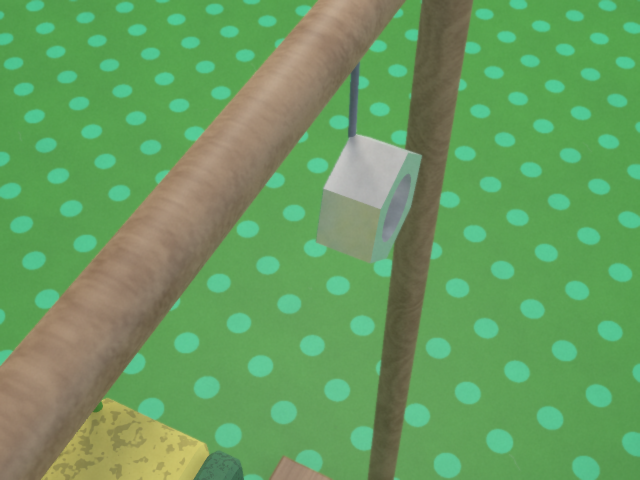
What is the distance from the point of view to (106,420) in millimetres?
162

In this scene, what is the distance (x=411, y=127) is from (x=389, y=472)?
27.8 cm

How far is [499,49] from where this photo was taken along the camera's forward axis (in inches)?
37.71

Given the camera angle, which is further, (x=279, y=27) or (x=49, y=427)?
(x=279, y=27)

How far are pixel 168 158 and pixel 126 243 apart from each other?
706mm

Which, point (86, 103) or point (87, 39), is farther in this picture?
point (87, 39)

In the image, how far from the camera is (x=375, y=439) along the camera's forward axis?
0.51 m

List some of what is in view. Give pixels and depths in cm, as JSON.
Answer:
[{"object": "nut", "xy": [367, 198], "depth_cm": 23.6}]

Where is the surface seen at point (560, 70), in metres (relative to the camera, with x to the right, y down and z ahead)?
(0.253, -0.178, 0.936)

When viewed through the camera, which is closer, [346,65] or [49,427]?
[49,427]

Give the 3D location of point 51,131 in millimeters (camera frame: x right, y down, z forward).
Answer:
(-263, -106, 871)

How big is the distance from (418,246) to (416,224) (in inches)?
0.55

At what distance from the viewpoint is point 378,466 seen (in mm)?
528

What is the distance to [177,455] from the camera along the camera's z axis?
0.519ft

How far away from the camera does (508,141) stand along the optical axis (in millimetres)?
867

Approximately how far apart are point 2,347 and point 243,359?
0.19 metres

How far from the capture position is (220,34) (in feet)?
3.18

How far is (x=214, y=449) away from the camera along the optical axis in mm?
656
